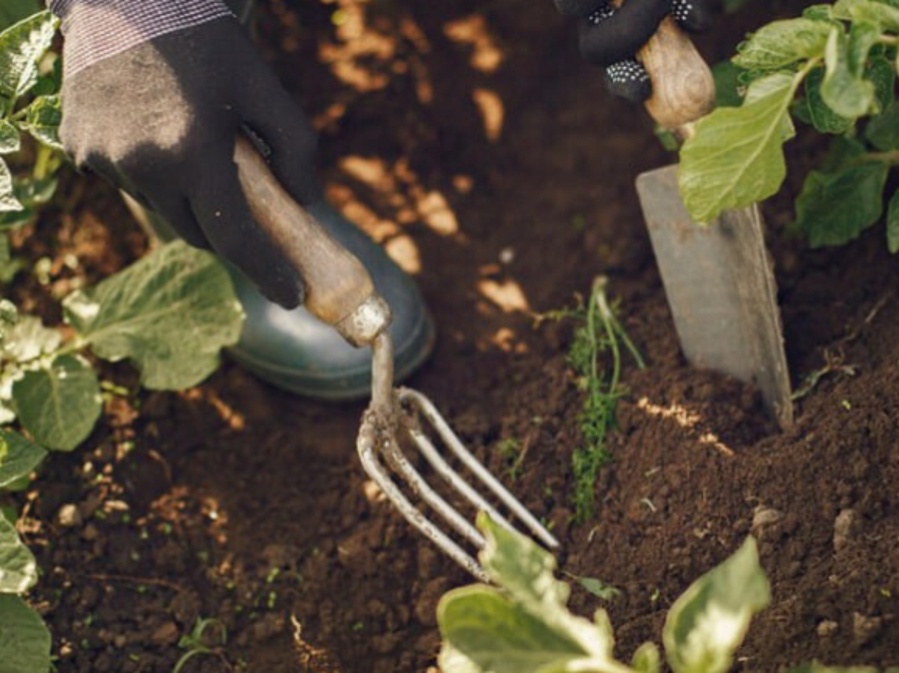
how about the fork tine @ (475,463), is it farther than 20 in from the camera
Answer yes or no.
Yes.

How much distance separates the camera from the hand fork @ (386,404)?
The camera is 34.6 in from the hand fork @ (386,404).

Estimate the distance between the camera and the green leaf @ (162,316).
About 37.7 in.

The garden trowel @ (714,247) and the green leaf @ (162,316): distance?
The distance is about 11.2 in.

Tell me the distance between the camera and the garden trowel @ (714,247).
About 35.7 in from the camera.

